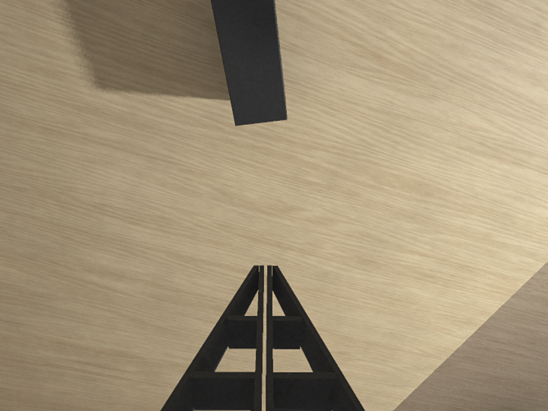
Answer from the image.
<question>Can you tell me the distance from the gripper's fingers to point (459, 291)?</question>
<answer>38.0 centimetres.</answer>
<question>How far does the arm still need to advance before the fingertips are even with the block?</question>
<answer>15.8 centimetres.</answer>
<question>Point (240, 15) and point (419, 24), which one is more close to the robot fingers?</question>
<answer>Point (240, 15).</answer>
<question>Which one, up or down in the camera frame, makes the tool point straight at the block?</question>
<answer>Up.</answer>
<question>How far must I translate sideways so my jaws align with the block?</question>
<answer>Left: 1.0 centimetres.</answer>
